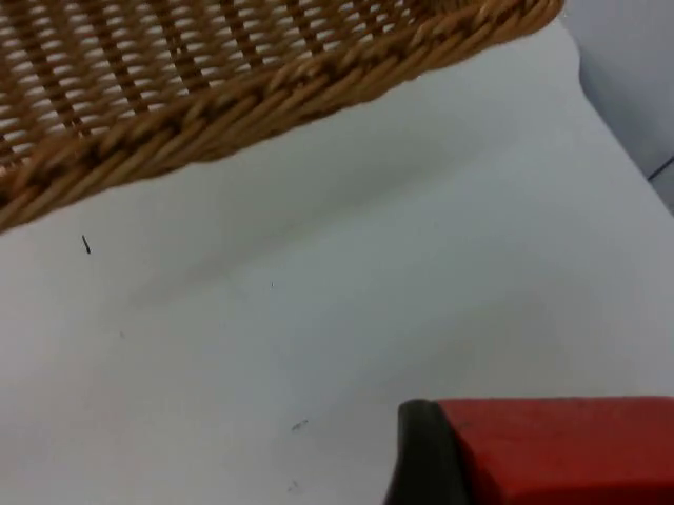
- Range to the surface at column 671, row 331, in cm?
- 48.8 cm
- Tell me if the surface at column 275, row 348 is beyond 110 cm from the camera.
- no
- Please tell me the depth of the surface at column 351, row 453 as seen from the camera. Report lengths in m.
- 0.413 m
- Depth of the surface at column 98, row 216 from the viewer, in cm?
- 43.8 cm
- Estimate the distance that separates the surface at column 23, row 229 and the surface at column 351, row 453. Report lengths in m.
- 0.259 m
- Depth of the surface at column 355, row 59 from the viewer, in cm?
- 32.5 cm
